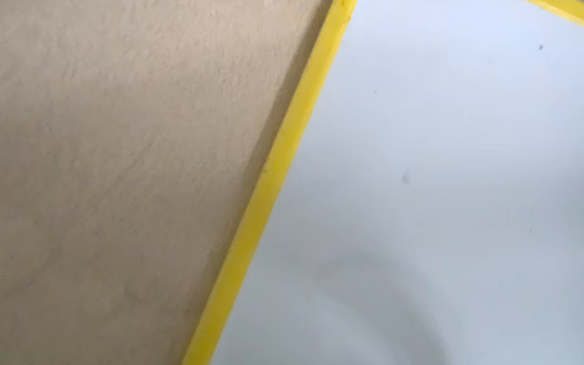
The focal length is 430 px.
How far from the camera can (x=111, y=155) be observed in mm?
88

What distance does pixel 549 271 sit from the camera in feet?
0.334

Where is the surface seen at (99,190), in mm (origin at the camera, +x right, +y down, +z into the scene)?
(-38, 2, 87)

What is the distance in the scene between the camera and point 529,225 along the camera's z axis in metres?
0.103

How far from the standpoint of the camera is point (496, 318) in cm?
10.0

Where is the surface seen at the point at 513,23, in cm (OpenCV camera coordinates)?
(5.6, -3.7, 10.7)

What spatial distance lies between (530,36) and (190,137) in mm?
87

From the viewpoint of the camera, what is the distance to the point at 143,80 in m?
0.090

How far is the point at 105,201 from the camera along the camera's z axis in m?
0.087

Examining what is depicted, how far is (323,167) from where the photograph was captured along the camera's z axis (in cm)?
9.7

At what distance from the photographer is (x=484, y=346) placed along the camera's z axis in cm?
9.9

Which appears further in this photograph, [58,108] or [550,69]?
[550,69]

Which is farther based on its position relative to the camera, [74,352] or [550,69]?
[550,69]

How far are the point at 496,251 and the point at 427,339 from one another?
0.026 metres

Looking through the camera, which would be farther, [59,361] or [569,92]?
[569,92]

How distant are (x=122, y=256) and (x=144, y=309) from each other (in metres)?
0.012

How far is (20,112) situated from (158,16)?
0.032 m

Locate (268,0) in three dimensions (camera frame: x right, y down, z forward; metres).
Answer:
(-0.005, -0.039, 0.101)

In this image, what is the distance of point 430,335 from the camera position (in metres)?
0.098

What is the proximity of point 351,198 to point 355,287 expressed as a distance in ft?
0.062
